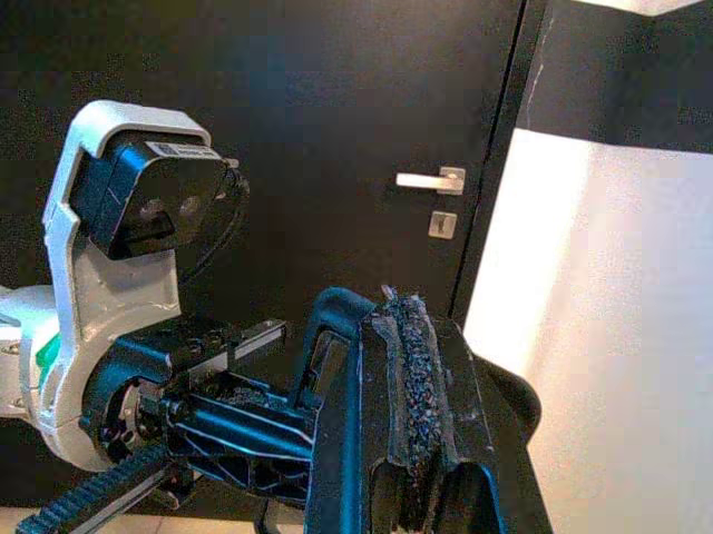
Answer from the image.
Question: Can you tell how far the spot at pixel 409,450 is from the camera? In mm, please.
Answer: Roughly 69 mm.

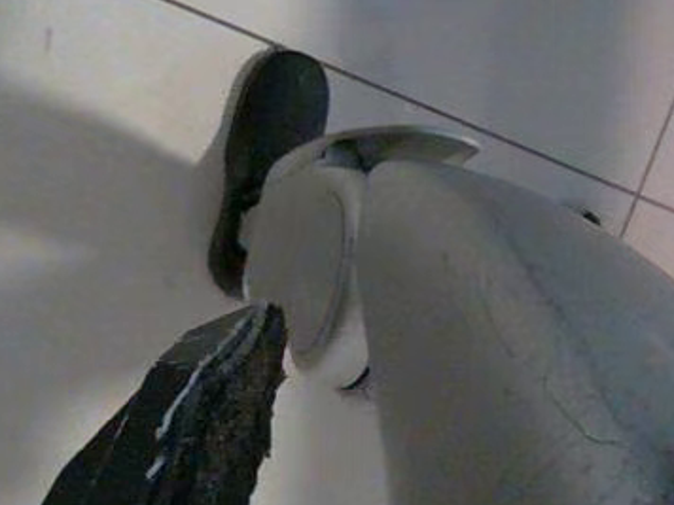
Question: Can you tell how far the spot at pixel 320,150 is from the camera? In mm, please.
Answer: Roughly 340 mm.

